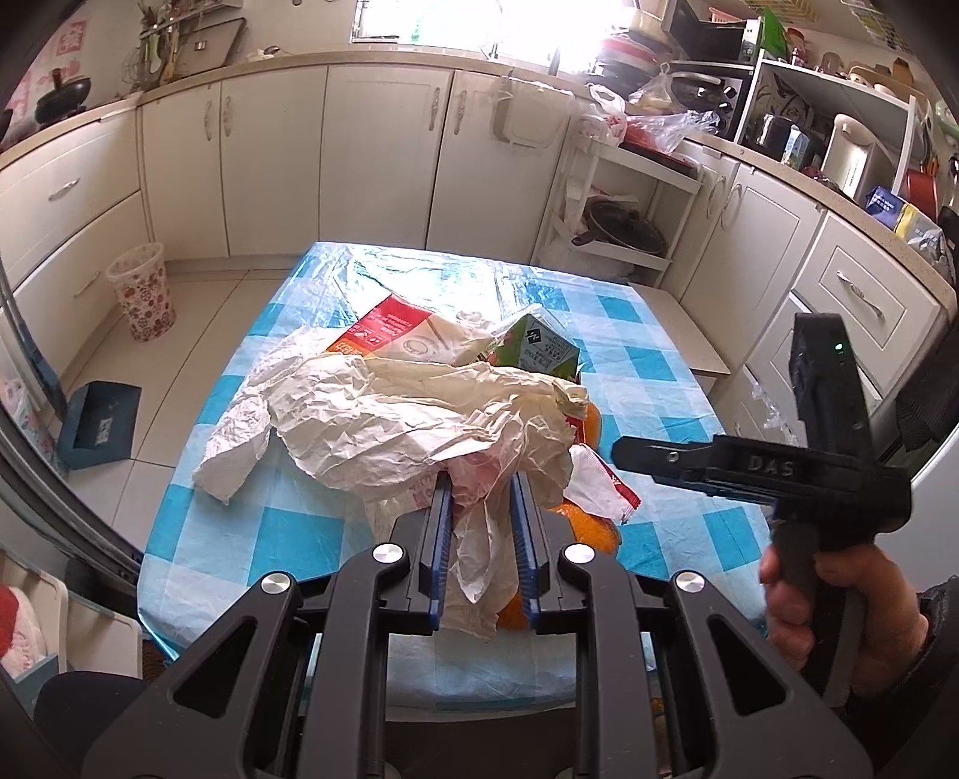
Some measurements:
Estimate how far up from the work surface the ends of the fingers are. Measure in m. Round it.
To bring its tips level with the work surface, the hand must descend 0.10 metres.
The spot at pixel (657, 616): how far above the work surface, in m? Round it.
The spot at pixel (657, 616) is 0.15 metres above the work surface.
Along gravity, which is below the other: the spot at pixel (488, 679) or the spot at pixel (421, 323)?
The one that's lower is the spot at pixel (488, 679).
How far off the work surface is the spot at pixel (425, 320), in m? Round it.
The spot at pixel (425, 320) is 0.07 metres above the work surface.
